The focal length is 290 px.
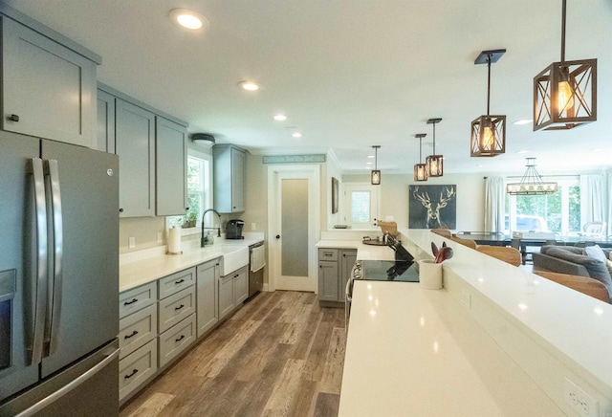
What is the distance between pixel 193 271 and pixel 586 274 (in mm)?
4334

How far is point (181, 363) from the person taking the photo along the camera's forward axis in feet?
8.86

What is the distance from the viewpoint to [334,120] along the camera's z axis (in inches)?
126

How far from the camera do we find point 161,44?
5.54 feet

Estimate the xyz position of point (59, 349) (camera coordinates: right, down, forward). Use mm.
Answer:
(-1212, 694, 1436)

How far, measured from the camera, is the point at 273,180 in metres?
5.01

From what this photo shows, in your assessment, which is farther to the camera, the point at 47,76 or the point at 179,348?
the point at 179,348

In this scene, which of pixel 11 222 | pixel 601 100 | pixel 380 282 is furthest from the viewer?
pixel 601 100

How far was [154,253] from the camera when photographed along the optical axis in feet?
10.3

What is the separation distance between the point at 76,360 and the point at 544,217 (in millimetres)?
10118

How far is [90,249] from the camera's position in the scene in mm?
1605

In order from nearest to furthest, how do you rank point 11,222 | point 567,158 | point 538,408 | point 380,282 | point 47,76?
point 538,408, point 11,222, point 47,76, point 380,282, point 567,158

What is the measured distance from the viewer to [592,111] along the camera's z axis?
44.4 inches

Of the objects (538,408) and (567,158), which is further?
(567,158)

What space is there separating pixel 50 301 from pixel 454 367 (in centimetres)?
173

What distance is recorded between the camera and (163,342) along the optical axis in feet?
8.14

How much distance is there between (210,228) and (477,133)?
3594mm

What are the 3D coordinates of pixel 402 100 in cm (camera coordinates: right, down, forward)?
(86, -96, 261)

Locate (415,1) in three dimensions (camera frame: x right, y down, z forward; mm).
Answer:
(495, -936, 1318)

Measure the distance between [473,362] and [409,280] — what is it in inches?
42.9

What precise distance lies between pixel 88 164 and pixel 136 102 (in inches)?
48.6

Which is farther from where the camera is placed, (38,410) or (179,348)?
(179,348)

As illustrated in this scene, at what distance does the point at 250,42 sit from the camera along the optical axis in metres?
1.66
